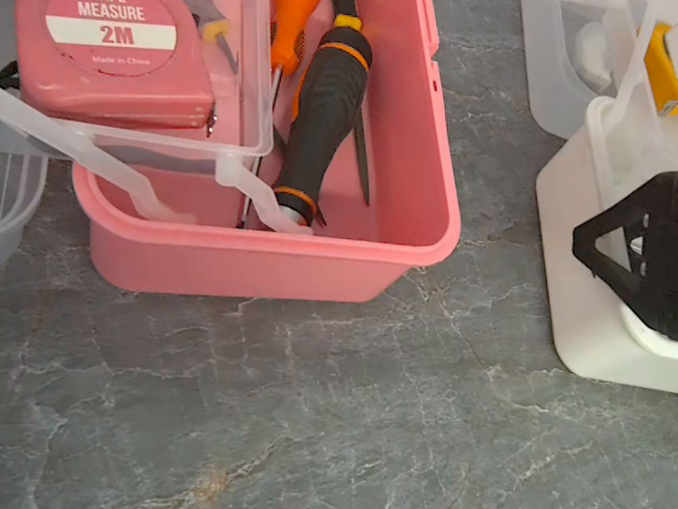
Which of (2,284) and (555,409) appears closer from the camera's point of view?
(2,284)

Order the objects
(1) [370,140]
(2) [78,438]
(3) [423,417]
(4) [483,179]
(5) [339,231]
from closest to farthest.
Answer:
(2) [78,438] → (3) [423,417] → (5) [339,231] → (1) [370,140] → (4) [483,179]

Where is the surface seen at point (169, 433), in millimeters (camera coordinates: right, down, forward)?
(-68, 70, 280)

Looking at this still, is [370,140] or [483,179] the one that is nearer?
[370,140]

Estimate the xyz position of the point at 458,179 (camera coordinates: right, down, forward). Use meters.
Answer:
(0.079, -0.045, 0.395)

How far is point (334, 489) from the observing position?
294 mm

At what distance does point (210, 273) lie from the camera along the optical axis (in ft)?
0.909

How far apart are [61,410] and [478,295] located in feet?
0.707

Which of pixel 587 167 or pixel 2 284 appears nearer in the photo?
pixel 2 284

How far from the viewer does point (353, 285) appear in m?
0.303

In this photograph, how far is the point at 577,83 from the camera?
37.9 cm

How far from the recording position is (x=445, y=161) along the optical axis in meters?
0.296

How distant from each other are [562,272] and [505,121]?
0.398 feet

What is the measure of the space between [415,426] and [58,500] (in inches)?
6.14

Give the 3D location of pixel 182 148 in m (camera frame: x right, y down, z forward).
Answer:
(-0.050, -0.034, 0.220)

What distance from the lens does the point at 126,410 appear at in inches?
10.94

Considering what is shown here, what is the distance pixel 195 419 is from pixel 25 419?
0.062 m

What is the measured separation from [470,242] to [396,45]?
0.117 m

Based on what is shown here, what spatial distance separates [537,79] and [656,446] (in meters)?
0.241

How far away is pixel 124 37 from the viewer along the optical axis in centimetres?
23.2

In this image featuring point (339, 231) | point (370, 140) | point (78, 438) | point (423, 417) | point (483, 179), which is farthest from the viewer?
point (483, 179)

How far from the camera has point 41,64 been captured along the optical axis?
218mm

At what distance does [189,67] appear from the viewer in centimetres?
23.7
